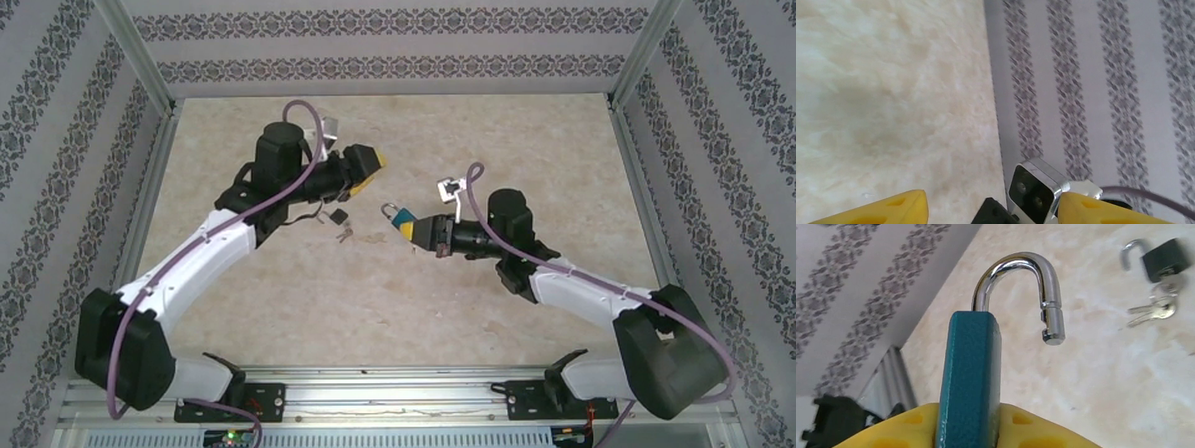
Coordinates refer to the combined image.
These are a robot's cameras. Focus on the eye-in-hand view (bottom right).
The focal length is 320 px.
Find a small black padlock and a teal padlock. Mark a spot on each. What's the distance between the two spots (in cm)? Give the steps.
Small black padlock: at (1162, 259), depth ~ 27.0 cm
Teal padlock: at (970, 380), depth ~ 7.6 cm
Difference in the image plane ~ 18.5 cm
Depth difference = 27.0 - 7.6 = 19.4 cm
Straight-line distance = sqrt(difference in the image plane**2 + depth difference**2) = sqrt(18.5**2 + 19.4**2) = 26.8 cm
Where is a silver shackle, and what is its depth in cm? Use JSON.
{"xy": [1020, 260], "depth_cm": 11.3}
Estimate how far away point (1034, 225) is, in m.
0.495
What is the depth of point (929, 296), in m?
0.761
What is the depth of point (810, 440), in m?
0.389
